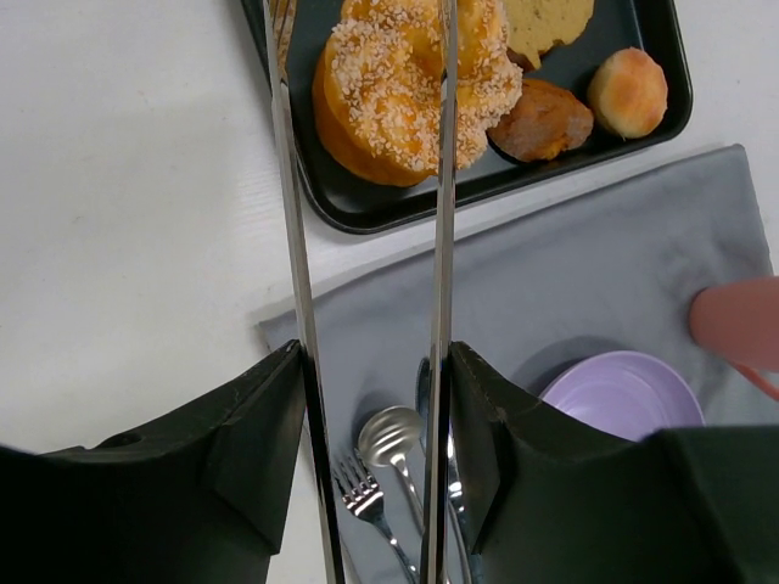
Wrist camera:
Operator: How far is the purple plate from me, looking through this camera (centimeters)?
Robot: 39.8 cm
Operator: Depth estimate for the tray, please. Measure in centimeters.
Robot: 32.8 cm
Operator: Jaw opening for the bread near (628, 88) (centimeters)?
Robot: 6.3 cm
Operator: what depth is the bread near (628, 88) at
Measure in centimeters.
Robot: 35.8 cm
